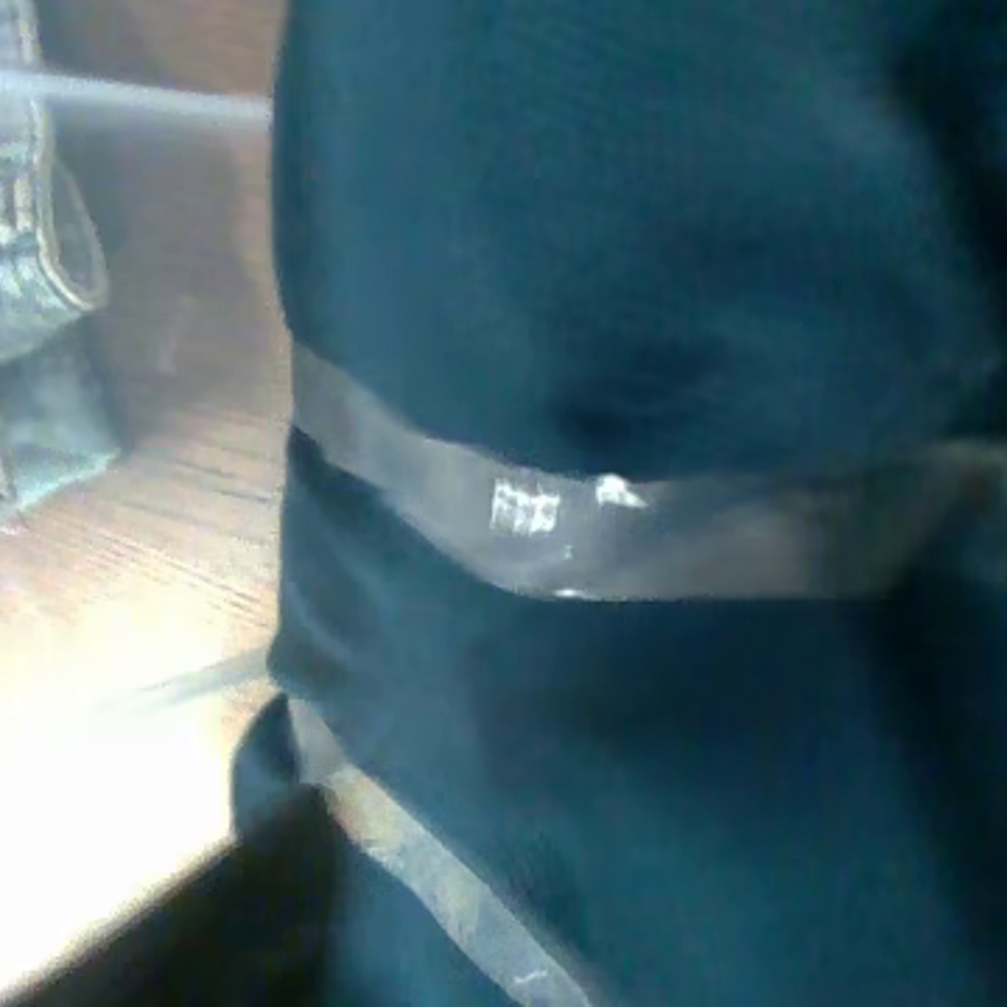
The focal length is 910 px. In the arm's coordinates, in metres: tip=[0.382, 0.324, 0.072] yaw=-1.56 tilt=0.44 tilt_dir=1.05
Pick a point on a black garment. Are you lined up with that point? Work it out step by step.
Black garment: at (720, 236)
Where the gripper would land: (636, 801)
Offset right in the image: about 0.000 m
Offset up in the image: about 0.063 m
Image right, in the arm's axes = (cos(yaw), sin(yaw)) = (cos(-1.56), sin(-1.56)) = (0.011, -1.000)
Image up, in the arm's axes = (-sin(yaw), cos(yaw)) = (1.000, 0.011)
Move = offset right * image right + offset up * image up = 0.000 * (0.011, -1.000) + 0.063 * (1.000, 0.011) = (0.063, 0.001) m
New position = tip + move = (0.382, 0.324) + (0.063, 0.001) = (0.445, 0.325) m
Distance to move = sqrt(0.063^2 + 0.001^2) = 0.063 m
Lined up (within 0.02 m)? 0.063 >= 0.02, so no
